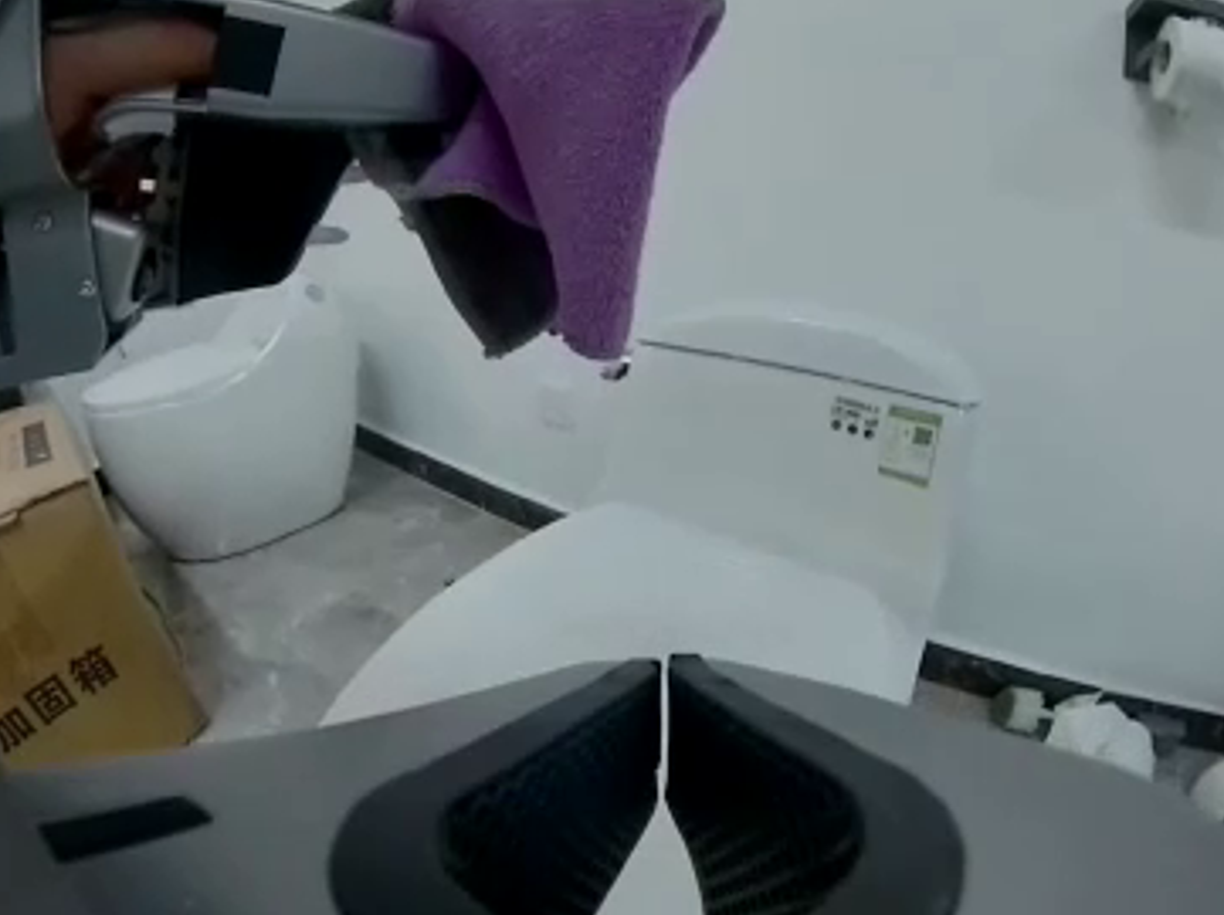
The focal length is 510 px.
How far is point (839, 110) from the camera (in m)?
0.647
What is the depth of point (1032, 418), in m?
0.642
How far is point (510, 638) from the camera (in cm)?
35.1
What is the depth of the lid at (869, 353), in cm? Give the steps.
Actual span ≈ 28.9 cm
Edges: (688, 319), (971, 373)
Span in the image = √((971 - 688)² + (373 - 319)²) = 288 px
Depth = focal length · actual span / span in the image = 510 · 28.9 / 288 = 51.2 cm
